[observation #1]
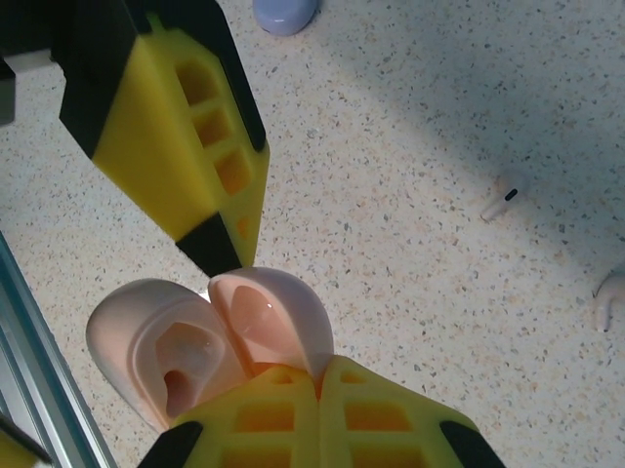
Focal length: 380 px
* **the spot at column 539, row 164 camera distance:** 219 mm.
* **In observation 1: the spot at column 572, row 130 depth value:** 215 mm.
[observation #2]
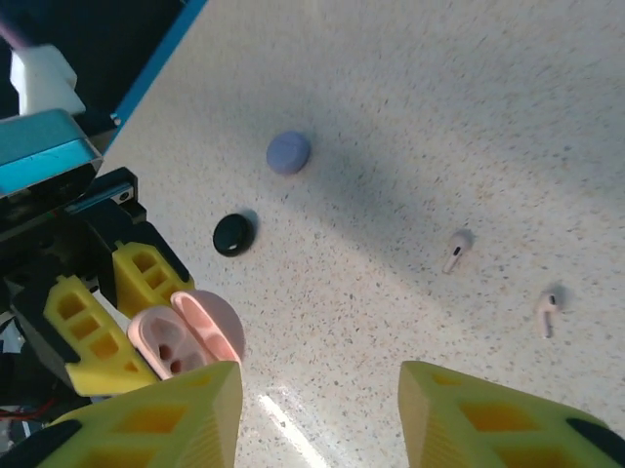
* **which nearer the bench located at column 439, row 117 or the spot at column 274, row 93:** The bench located at column 439, row 117.
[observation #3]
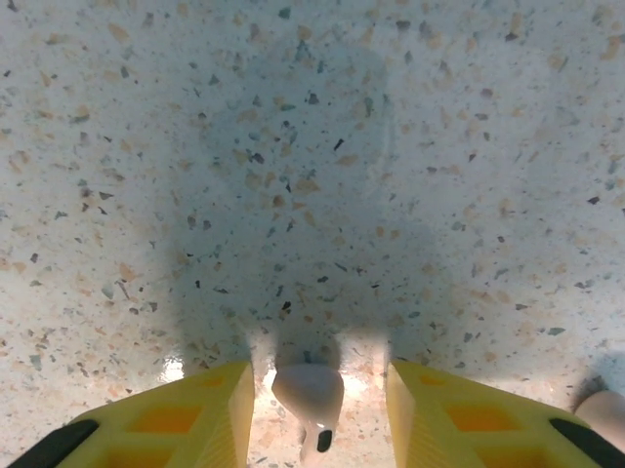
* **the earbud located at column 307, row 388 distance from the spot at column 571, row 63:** 85 mm.
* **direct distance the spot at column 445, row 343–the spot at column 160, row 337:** 68 mm.
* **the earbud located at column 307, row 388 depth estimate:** 84 mm.
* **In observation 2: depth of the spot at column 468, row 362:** 279 mm.
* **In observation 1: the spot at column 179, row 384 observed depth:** 84 mm.
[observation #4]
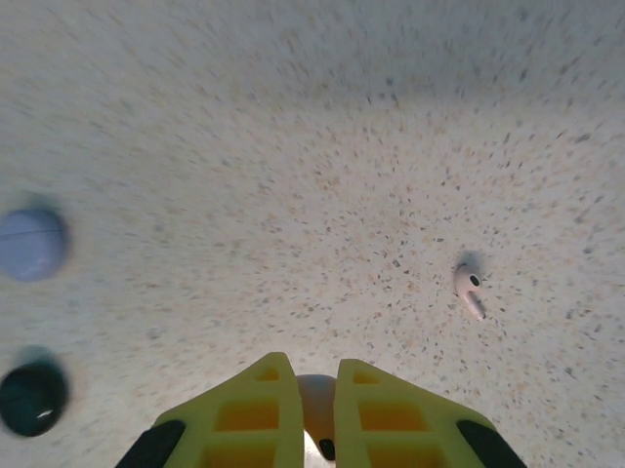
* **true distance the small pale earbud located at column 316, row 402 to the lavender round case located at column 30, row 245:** 245 mm.
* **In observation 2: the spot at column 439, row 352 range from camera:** 290 mm.
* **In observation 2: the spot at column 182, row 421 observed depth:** 64 mm.
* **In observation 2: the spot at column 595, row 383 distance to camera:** 240 mm.
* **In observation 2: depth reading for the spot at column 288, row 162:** 403 mm.
